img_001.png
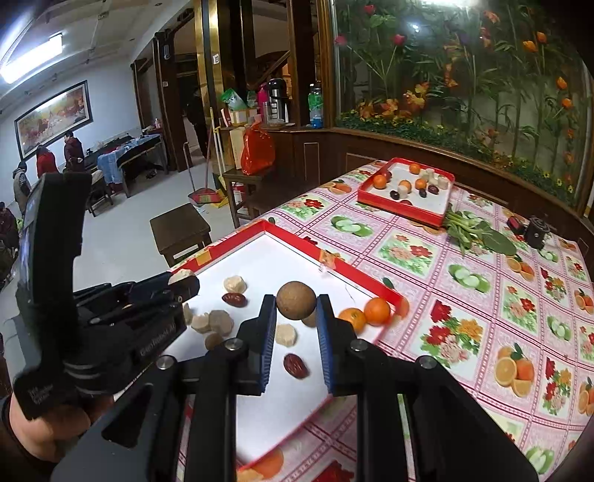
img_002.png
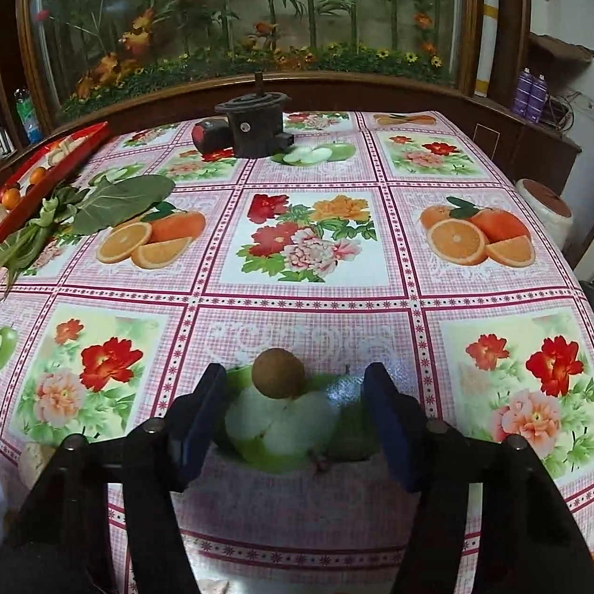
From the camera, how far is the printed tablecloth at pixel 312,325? About 0.135 metres
